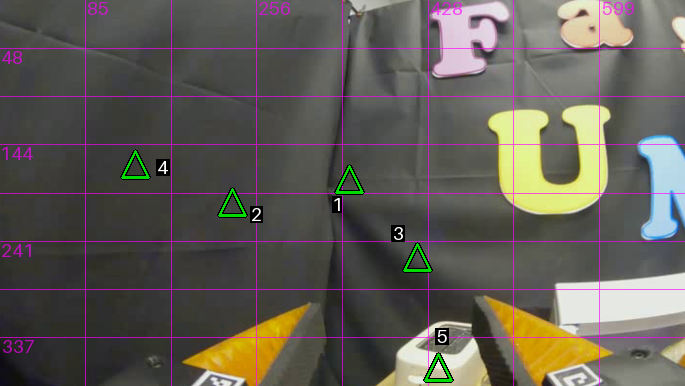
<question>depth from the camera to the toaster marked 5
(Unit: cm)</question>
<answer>44.2 centimetres.</answer>
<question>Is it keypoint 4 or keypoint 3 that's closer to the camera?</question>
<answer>Keypoint 4.</answer>
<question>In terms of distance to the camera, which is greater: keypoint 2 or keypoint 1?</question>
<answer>Keypoint 1.</answer>
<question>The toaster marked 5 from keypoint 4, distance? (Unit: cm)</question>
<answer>70.2 centimetres.</answer>
